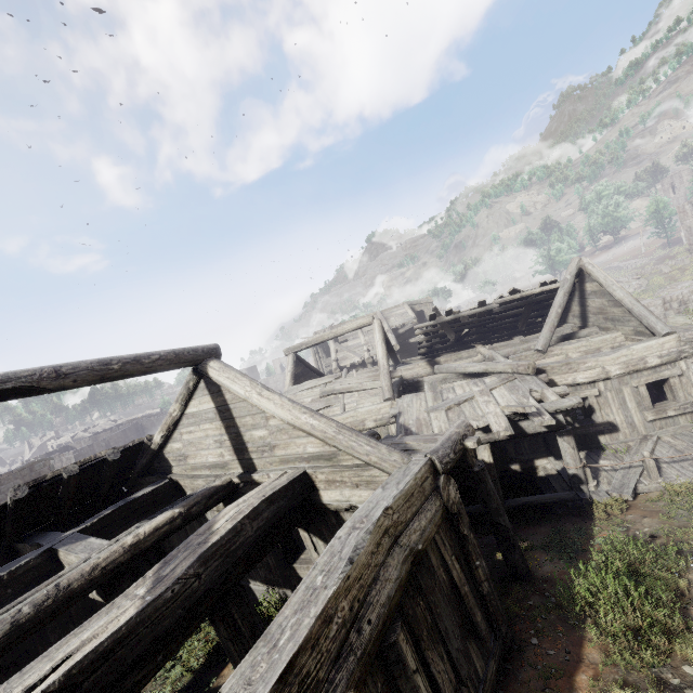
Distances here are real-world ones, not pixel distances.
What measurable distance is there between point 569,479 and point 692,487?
262 centimetres

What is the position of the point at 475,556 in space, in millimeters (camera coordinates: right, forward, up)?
(2022, 5414, -3274)

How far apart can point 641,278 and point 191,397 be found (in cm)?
4900

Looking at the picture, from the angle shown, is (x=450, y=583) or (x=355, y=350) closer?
(x=450, y=583)

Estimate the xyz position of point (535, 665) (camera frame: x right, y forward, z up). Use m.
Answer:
(2.83, 5.19, -4.78)

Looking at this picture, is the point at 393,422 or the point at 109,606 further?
the point at 393,422

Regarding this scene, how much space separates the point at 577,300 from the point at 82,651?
19.4m

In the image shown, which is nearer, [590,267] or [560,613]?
[560,613]

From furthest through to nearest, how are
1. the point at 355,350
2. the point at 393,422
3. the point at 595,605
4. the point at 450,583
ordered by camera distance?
1. the point at 355,350
2. the point at 393,422
3. the point at 595,605
4. the point at 450,583

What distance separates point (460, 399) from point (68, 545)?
10109 mm

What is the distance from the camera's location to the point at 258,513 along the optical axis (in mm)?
5230

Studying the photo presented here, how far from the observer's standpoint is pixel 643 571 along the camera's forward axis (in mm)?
6457

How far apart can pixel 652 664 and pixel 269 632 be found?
222 inches

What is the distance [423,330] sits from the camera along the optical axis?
1802 cm

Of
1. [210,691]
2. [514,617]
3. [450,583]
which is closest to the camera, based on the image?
[450,583]

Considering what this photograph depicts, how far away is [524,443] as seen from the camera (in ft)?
39.5

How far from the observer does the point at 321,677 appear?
2.67 metres

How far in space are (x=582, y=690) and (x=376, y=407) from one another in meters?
8.84

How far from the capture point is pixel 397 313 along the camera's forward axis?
97.7ft

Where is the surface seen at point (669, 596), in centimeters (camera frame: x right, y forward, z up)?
(501, 538, -387)

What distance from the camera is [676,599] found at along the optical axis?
231 inches

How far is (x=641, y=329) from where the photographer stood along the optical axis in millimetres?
12172

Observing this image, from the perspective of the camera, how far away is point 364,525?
3.80 m
